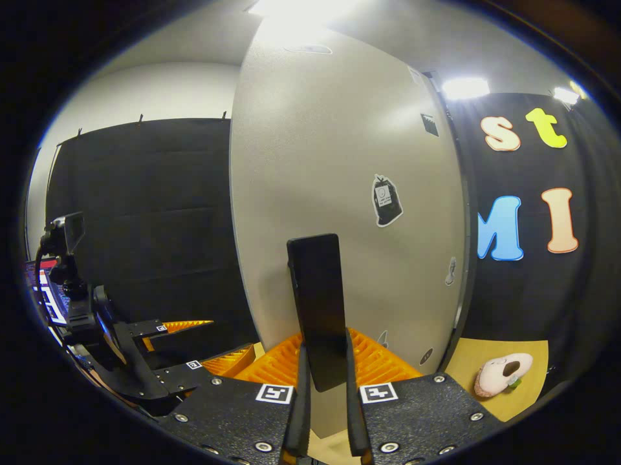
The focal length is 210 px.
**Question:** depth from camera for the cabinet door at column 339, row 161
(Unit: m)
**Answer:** 0.146 metres.

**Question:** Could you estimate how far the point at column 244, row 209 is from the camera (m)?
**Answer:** 0.109 metres.

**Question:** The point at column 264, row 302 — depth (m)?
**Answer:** 0.115 metres.

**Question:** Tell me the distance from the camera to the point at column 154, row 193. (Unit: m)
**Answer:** 0.511 metres.

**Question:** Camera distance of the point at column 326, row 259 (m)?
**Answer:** 0.114 metres.

